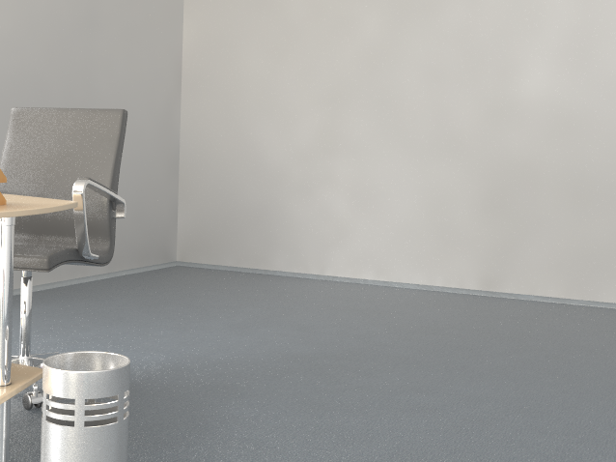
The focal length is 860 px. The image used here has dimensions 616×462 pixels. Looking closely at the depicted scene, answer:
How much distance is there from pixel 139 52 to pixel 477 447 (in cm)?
433

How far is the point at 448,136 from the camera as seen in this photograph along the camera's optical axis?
590 centimetres

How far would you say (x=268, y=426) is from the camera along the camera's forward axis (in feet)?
9.27

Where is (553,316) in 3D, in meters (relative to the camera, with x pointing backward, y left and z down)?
(-5.15, -1.43, 0.50)

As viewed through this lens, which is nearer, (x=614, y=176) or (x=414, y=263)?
(x=614, y=176)

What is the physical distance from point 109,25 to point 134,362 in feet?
9.98

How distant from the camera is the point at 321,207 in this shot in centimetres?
631

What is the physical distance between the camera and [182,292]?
5.47 m

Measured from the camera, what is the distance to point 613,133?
549cm

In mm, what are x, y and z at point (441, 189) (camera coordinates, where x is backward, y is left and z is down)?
(-5943, -916, -285)

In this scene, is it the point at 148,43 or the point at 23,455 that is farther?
the point at 148,43

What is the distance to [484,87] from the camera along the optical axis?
5.78 m

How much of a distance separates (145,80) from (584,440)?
4374 millimetres

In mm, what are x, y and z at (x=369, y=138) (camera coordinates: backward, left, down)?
(-6125, -436, -660)

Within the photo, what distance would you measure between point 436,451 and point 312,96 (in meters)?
3.99

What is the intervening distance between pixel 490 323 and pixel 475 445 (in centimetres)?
216

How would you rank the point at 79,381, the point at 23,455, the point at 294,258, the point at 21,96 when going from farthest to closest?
the point at 294,258, the point at 21,96, the point at 23,455, the point at 79,381

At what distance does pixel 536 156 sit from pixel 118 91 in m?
2.89

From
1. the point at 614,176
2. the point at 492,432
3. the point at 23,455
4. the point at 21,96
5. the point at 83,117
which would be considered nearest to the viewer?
the point at 23,455

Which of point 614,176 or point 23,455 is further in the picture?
point 614,176

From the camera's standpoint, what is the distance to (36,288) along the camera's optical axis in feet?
17.3

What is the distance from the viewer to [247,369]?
356 centimetres

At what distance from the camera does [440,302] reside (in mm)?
5509
